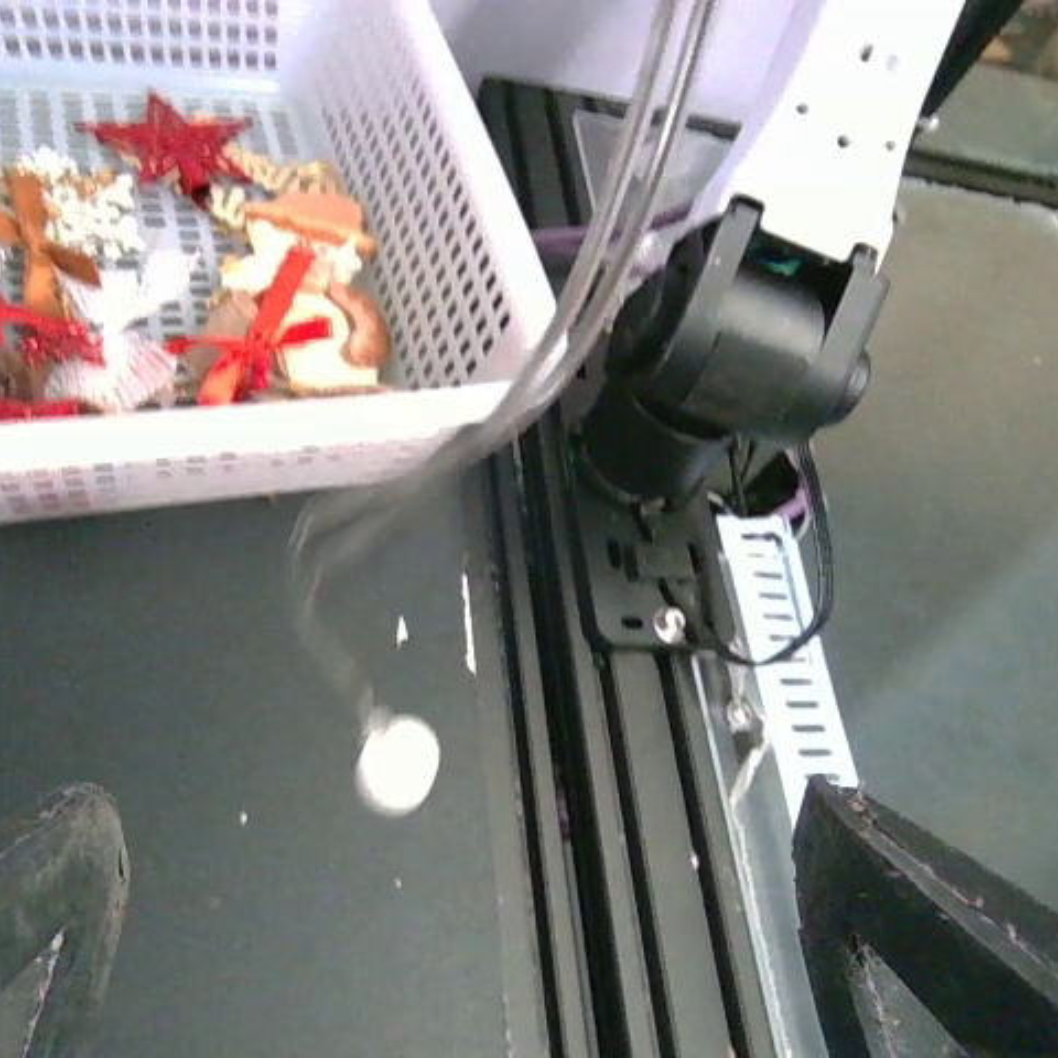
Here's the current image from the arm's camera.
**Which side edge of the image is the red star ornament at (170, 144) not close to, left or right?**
Right.

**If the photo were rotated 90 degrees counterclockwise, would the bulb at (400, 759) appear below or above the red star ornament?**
Above.

